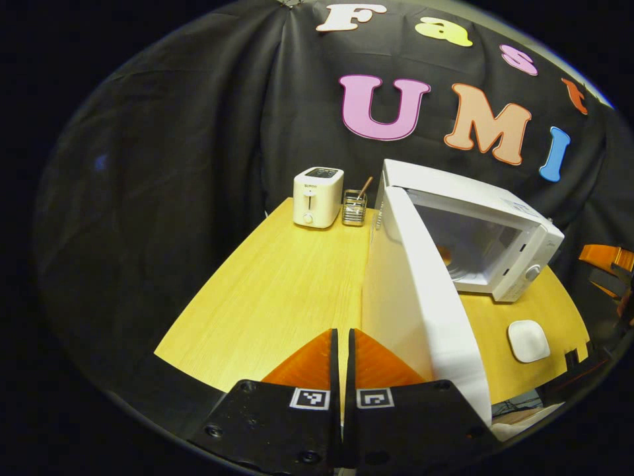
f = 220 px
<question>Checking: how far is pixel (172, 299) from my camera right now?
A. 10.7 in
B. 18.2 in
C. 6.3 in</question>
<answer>B.</answer>
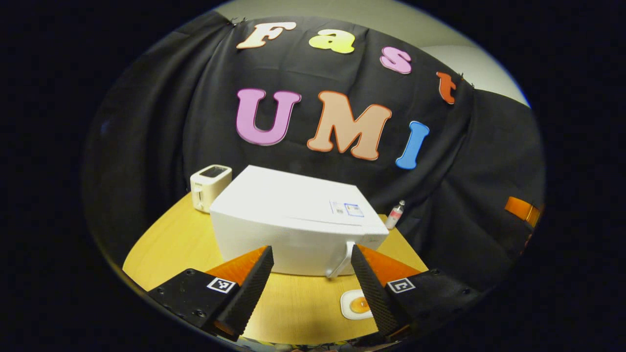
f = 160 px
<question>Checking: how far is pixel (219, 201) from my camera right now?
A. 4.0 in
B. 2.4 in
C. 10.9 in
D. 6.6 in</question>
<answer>C.</answer>
